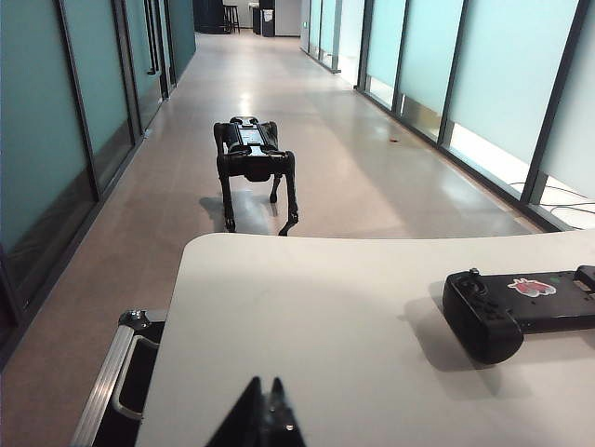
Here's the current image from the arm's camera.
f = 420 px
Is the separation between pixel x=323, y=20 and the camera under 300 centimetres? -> No
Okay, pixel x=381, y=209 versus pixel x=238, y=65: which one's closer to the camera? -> Pixel x=381, y=209
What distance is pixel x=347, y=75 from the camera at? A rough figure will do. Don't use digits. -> Five hundred ninety-one centimetres
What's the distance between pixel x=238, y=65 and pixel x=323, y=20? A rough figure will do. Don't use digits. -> One hundred forty-nine centimetres
